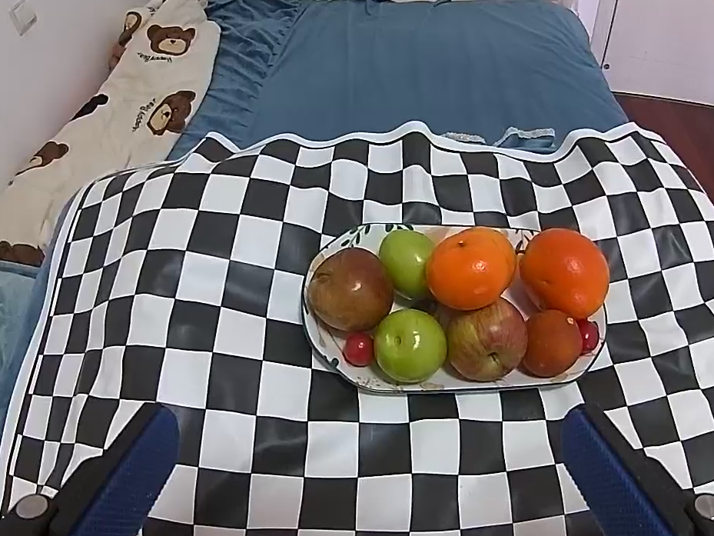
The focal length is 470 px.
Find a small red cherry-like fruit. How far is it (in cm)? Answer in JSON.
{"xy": [359, 348], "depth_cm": 36.2}
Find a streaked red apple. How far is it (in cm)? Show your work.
Position in the image: (486, 339)
Edges: (447, 355), (527, 331)
Apparent size = √((527 − 447)² + (355 − 331)²) = 84 px
True size ≈ 6.4 cm
Depth = focal length × true size / apparent size = 470 × 6.4 / 84 = 35.8 cm
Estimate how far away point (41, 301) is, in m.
0.445
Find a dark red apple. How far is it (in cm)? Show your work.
Position in the image: (351, 289)
Edges: (319, 322), (380, 261)
Apparent size = √((380 − 319)² + (322 − 261)²) = 86 px
True size ≈ 6.6 cm
Depth = focal length × true size / apparent size = 470 × 6.6 / 86 = 36.1 cm
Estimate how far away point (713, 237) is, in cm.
40.6
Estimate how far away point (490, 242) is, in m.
0.348
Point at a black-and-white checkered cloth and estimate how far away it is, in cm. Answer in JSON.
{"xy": [242, 516], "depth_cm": 29.5}
